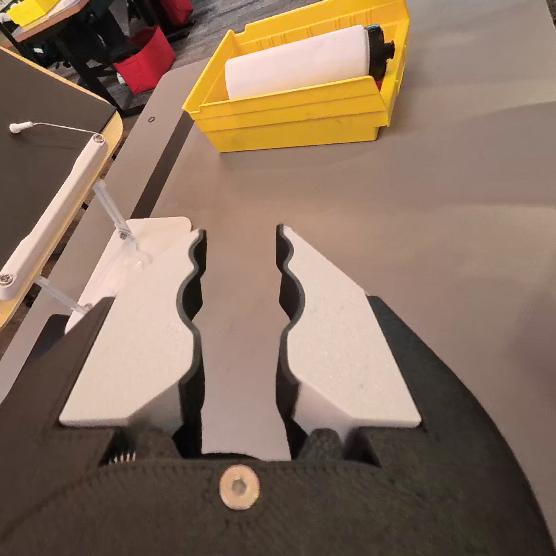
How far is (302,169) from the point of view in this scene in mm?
473

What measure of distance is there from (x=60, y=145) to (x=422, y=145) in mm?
443

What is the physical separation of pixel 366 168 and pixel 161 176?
0.372 m

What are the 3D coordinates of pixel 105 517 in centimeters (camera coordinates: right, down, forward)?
(-2.5, 3.4, 4.5)

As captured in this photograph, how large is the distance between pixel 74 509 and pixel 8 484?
1.5 centimetres

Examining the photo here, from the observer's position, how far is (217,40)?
7.970ft

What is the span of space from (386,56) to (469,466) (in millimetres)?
495

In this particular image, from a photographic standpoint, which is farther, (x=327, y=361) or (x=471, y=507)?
(x=327, y=361)

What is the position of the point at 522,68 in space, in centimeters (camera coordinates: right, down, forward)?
(30.5, -26.8, 43.6)

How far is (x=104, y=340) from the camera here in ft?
0.248

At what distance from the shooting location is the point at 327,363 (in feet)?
0.250

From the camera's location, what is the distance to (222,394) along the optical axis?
0.349 m

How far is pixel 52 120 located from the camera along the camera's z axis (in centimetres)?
34.4

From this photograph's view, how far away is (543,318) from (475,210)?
0.407 ft

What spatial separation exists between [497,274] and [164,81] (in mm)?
847

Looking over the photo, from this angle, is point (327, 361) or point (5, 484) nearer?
point (5, 484)

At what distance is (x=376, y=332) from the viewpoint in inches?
3.38

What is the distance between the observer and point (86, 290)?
486 mm

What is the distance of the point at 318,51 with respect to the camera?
0.408 meters

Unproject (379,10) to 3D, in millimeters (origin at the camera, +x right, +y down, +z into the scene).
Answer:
(144, -396, 474)
